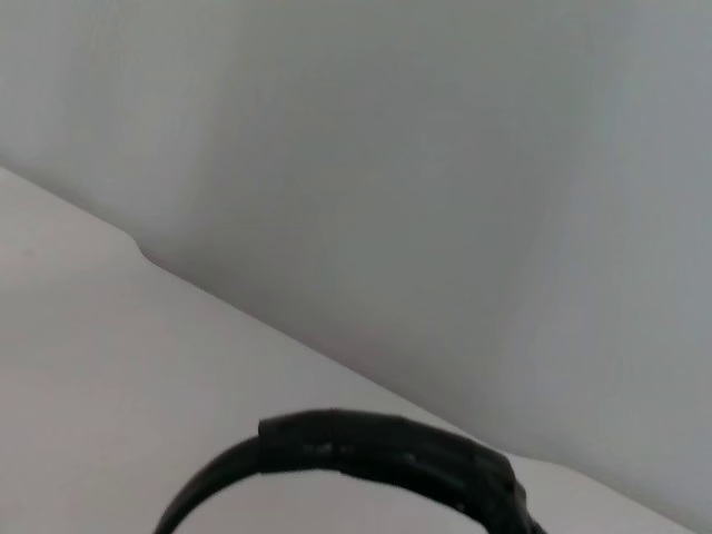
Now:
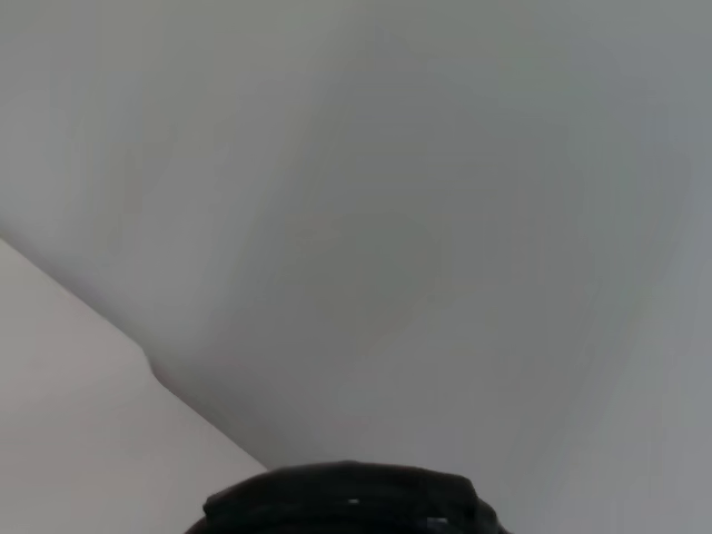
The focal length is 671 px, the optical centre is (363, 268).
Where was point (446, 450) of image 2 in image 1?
[427, 279]
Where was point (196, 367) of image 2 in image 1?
[186, 246]
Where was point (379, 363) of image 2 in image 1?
[355, 209]
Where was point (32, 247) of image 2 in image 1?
[12, 159]
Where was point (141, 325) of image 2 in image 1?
[128, 215]
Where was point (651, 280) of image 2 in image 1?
[600, 76]
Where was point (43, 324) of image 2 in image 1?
[33, 222]
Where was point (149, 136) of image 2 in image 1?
[101, 24]
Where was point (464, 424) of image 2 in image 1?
[440, 252]
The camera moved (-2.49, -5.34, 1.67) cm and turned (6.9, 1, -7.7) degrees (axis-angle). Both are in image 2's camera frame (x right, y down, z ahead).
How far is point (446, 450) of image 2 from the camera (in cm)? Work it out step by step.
In image 1: (427, 279)
Lens distortion: small
With the camera's turn undone = (427, 279) rotated by (-6.9, -1, 7.7) degrees = (408, 368)
Shift in y = 368 - 450 = -82 px
Pixels from centre = 368 - 268 = 100 px
Depth = (focal length × move down - pixels from centre × move ahead) / shift = (671 × (-5.34) - 100 × 1.67) / (-82) = (-3583.14 - 167) / (-82) = -3750.14 / (-82) = 45.7 cm
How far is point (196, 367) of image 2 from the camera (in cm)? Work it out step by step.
In image 1: (186, 246)
Lens distortion: small
With the camera's turn undone = (186, 246) rotated by (-6.9, -1, 7.7) degrees = (172, 302)
Shift in y = 302 - 367 = -65 px
Pixels from centre = 302 - 268 = 34 px
Depth = (focal length × move down - pixels from centre × move ahead) / shift = (671 × (-5.34) - 34 × 1.67) / (-65) = (-3583.14 - 56.78) / (-65) = -3639.92 / (-65) = 56.0 cm
